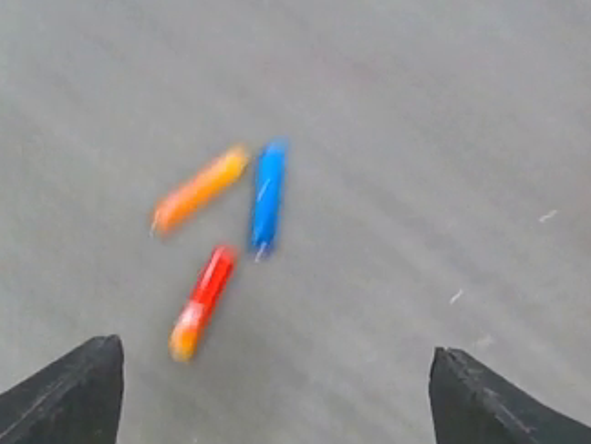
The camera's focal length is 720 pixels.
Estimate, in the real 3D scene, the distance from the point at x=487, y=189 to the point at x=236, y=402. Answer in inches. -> The distance separating the point at x=487, y=189 and the point at x=236, y=402 is roughly 5.4 inches.
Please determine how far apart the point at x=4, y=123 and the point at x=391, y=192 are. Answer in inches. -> The distance from the point at x=4, y=123 to the point at x=391, y=192 is 6.1 inches.
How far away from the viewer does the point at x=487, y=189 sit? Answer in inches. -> The estimated depth of the point at x=487, y=189 from the camera is 12.0 inches.
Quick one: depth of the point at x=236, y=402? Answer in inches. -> The distance from the camera to the point at x=236, y=402 is 10.3 inches.
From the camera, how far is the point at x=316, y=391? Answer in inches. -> The point at x=316, y=391 is at a depth of 10.6 inches.
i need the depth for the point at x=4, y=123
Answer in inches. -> Relative to the camera, the point at x=4, y=123 sits at a depth of 10.8 inches.
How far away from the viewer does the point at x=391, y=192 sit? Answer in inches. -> Judging by eye, the point at x=391, y=192 is 11.7 inches from the camera.
